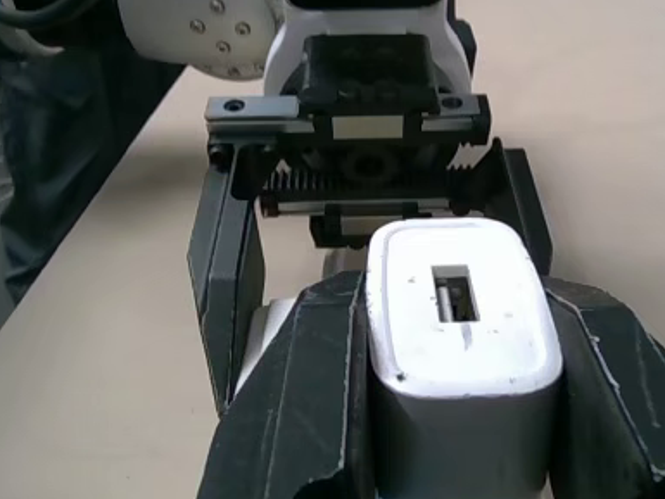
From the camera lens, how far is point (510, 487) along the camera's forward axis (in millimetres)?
77

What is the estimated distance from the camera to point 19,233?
3.439 ft

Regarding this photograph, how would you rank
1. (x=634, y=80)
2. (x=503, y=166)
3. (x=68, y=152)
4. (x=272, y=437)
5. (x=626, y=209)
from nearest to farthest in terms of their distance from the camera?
(x=272, y=437), (x=503, y=166), (x=626, y=209), (x=634, y=80), (x=68, y=152)

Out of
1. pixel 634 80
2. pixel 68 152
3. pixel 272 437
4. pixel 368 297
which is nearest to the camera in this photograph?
pixel 272 437

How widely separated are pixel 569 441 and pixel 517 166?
0.383ft

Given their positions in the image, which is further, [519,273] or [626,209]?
[626,209]

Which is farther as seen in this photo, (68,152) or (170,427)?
(68,152)

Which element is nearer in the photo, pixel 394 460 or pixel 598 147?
pixel 394 460

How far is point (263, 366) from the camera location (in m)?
0.073

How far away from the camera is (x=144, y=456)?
0.181m

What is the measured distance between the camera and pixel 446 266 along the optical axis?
0.086 m

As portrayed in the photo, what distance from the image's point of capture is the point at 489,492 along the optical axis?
7.8cm

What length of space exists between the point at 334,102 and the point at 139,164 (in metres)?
0.193

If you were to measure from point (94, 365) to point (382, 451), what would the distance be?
6.25 inches

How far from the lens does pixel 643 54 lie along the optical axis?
0.398 metres

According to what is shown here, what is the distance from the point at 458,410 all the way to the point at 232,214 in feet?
0.372

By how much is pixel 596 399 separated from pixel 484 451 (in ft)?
0.047

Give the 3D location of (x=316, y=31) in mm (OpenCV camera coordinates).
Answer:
(-4, -61, 189)

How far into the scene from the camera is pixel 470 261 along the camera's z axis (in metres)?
0.087

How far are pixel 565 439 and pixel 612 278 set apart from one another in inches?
6.23

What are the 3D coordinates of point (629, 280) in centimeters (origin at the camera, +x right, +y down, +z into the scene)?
(9.8, 1.0, 21.7)

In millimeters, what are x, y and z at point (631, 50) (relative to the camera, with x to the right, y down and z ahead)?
(184, -123, 402)

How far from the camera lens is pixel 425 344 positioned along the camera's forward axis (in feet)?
0.251
